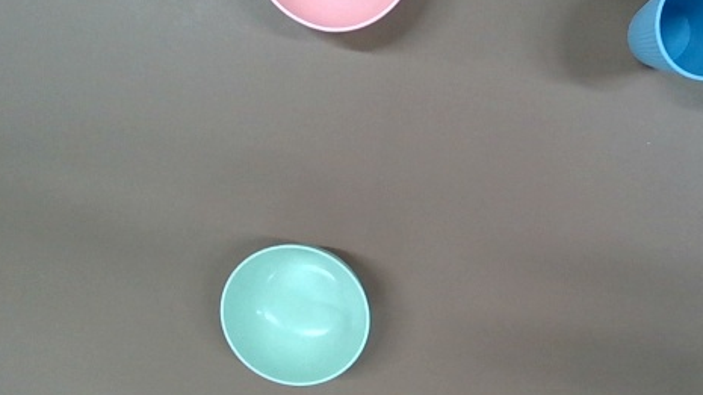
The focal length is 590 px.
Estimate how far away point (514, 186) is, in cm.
55.1
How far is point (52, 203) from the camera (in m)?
0.562
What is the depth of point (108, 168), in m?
0.553
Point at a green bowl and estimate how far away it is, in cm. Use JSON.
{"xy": [295, 314], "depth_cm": 57.7}
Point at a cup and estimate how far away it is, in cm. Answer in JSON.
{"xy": [702, 29], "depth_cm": 49.5}
